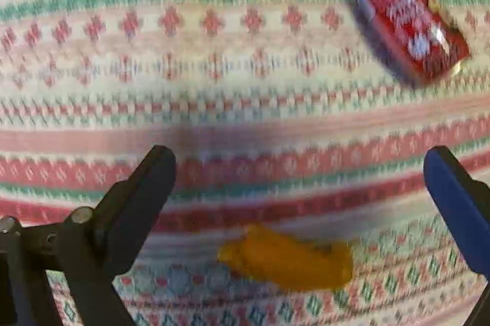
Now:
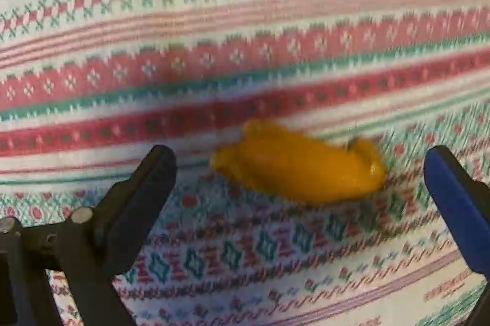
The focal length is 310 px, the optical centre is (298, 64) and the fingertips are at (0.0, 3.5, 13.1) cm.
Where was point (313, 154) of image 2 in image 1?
[300, 252]
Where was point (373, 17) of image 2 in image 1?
[362, 138]
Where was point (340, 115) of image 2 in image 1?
[325, 222]
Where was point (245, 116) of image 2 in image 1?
[247, 220]
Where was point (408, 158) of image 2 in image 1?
[380, 255]
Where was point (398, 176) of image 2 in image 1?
[370, 270]
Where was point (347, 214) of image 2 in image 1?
[324, 296]
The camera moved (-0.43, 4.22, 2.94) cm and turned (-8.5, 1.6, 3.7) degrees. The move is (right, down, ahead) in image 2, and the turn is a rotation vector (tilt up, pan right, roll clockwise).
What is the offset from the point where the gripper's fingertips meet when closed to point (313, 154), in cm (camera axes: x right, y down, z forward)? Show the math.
In image 1: (300, 252)
Lens distortion: too large to triangulate
Estimated depth ≈ 12.1 cm
Right of the camera = (x - centre x) * depth / focal length = (313 - 298) * 12.1 / 310 = 0.6 cm
Down from the camera = (y - centre y) * depth / focal length = (154 - 64) * 12.1 / 310 = 3.5 cm
From the fingertips = (right, down, depth) - fingertips = (0.6, 3.5, 12.1) - (0.0, 3.5, 13.1) = (0.6, 0.0, -1.0) cm
Would closing now pinch that exact spot? yes
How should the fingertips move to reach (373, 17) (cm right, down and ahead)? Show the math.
In image 1: (362, 138)
Lens distortion: small
With the camera's turn undone = (362, 138) rotated by (8.5, -1.6, -3.7) degrees = (355, 87)
Shift in y = 87 - 17 = 70 px
Pixels from centre = 87 - 64 = 23 px
Depth = (focal length * move down - pixels from centre * move ahead) / shift = (310 * 4.22 - 23 * 2.94) / 70 = (1308.2 - 67.62) / 70 = 1240.58 / 70 = 17.7 cm
Right of the camera ≈ 4.4 cm
Down from the camera ≈ -2.8 cm
From the fingertips = (right, down, depth) - fingertips = (4.4, -2.8, 17.7) - (0.0, 3.5, 13.1) = (4.4, -6.3, 4.6) cm
Would closing now pinch that exact spot? no
